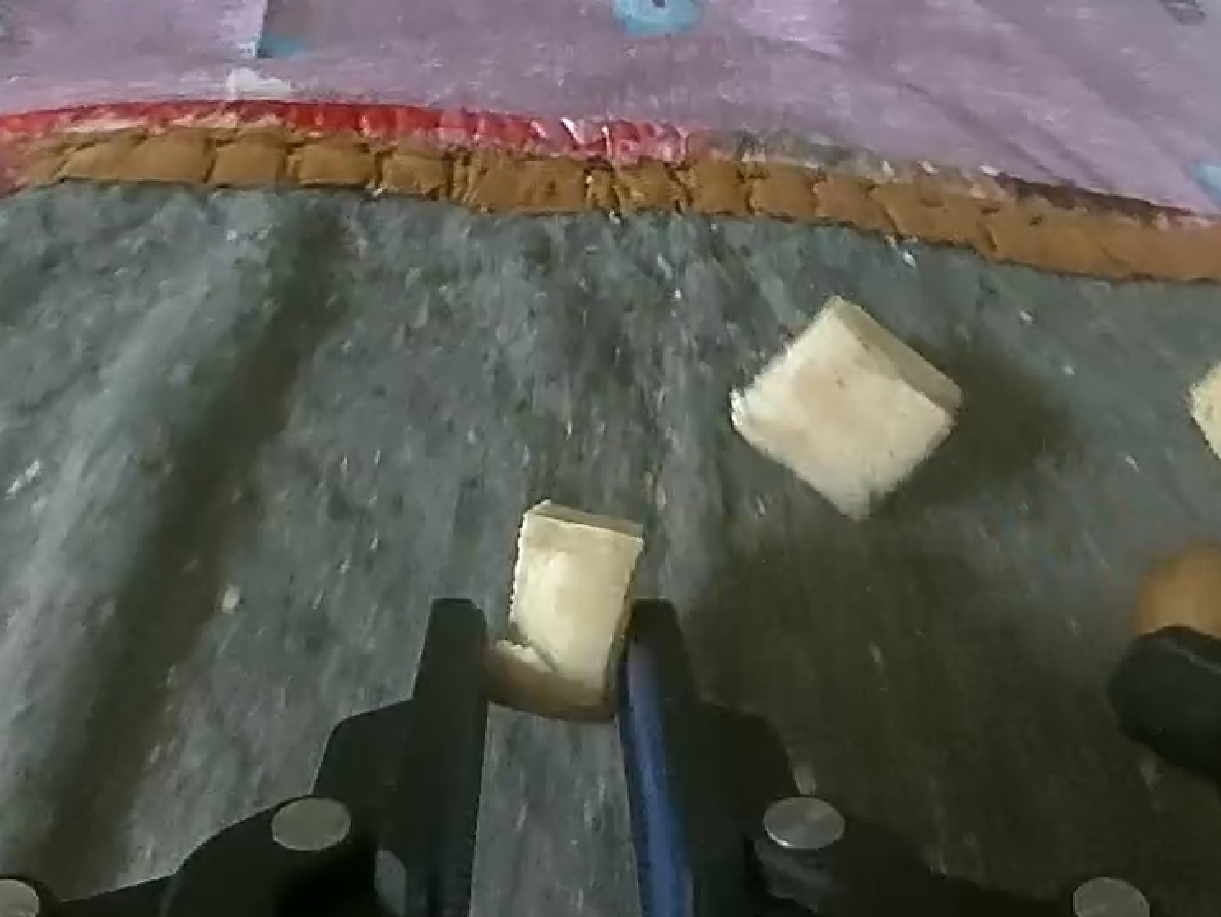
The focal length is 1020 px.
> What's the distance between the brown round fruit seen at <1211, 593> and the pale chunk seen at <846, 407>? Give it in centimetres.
My estimate is 6.1 centimetres.
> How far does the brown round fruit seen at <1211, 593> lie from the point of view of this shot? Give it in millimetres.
It's 116 millimetres away.
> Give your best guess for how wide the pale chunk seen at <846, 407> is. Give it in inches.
1.0 inches, roughly.
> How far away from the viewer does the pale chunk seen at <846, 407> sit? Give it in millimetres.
Around 144 millimetres.
